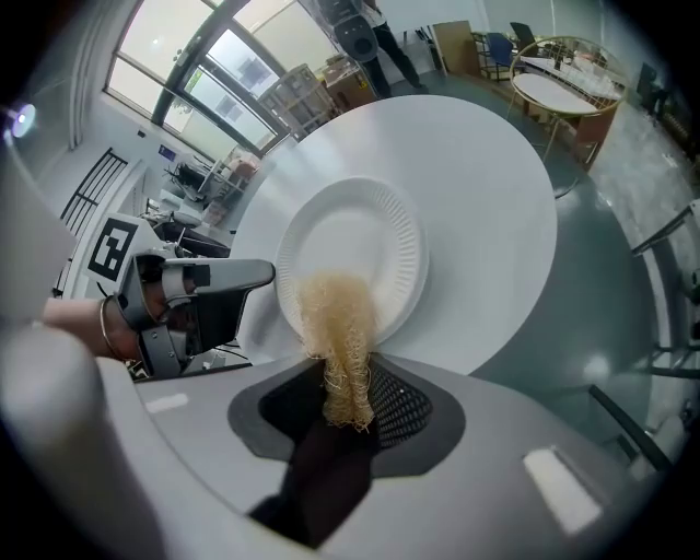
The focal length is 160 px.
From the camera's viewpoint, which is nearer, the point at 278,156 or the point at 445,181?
the point at 445,181

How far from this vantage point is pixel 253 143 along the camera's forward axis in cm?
290.6

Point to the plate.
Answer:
[356,235]

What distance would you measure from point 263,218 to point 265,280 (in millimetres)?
197

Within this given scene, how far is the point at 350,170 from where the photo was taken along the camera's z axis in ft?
0.68

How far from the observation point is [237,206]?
2804mm

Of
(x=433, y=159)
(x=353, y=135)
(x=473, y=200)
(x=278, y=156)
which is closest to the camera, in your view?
(x=473, y=200)

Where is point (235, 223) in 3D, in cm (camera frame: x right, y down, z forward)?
(-202.4, -91.9, 254.1)

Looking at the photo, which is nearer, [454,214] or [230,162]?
[454,214]

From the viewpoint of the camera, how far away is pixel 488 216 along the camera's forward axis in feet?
0.35

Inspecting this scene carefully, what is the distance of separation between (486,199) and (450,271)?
74mm

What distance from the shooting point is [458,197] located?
12.5 cm

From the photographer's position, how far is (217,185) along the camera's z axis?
278.6 centimetres

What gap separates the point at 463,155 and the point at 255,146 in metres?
4.67

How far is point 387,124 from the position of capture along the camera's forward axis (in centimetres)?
20.0

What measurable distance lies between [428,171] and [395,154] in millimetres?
56

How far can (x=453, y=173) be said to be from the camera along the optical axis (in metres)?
0.13

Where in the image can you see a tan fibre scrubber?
(340, 334)

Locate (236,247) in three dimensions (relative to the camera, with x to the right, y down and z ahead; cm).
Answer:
(-24.3, -5.9, 31.5)
